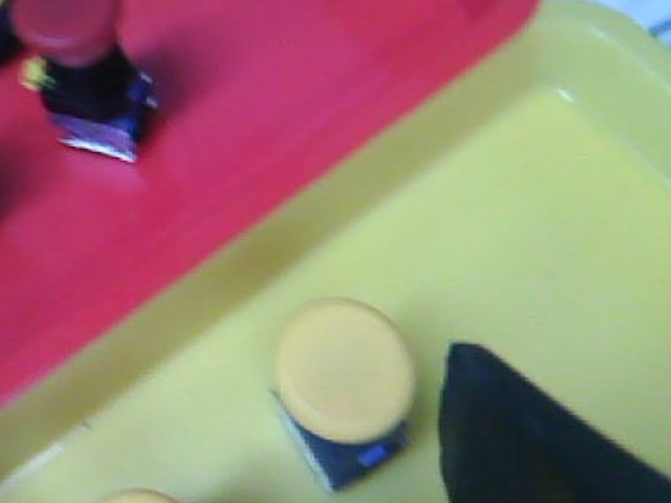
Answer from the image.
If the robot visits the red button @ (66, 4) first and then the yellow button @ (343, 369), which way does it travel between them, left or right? right
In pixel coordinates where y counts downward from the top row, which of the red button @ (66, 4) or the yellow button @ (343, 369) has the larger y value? the yellow button
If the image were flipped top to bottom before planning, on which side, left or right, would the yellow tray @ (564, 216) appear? right
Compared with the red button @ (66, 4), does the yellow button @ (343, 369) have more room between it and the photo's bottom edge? no
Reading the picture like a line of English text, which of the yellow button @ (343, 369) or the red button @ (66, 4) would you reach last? the yellow button
